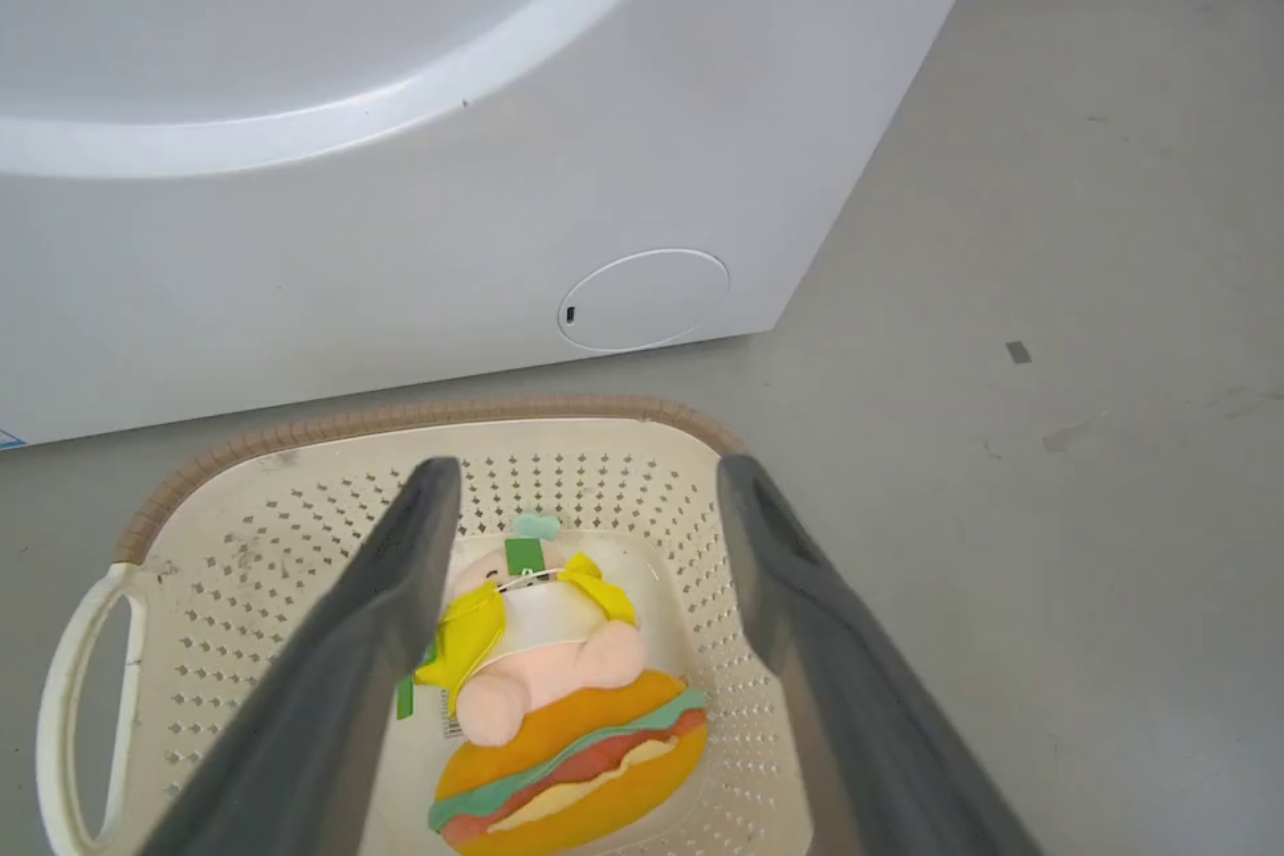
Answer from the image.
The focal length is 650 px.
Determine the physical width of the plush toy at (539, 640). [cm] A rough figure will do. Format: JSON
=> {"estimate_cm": 12}
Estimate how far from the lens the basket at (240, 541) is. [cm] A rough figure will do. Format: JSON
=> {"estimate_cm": 34}
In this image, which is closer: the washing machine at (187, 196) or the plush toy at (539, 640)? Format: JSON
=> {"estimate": "washing machine"}
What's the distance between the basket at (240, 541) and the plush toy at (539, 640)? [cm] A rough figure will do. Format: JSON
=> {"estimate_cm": 17}
